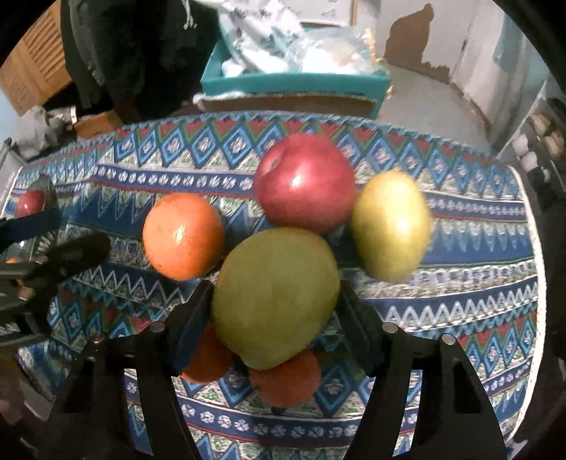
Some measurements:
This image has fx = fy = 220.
the spot at <396, 113> z distance from camera	77.4 centimeters
the smooth green pear at <276, 297> z distance from camera	8.9 centimeters
the spot at <161, 262> z distance from camera	13.1 centimeters
the spot at <337, 217> z distance from camera	13.2 centimeters
the spot at <285, 70> z distance from camera	34.3 centimeters
the spot at <357, 393> z distance from camera	12.4 centimeters
the spot at <425, 321> vs the spot at <127, 219> closest	The spot at <425, 321>
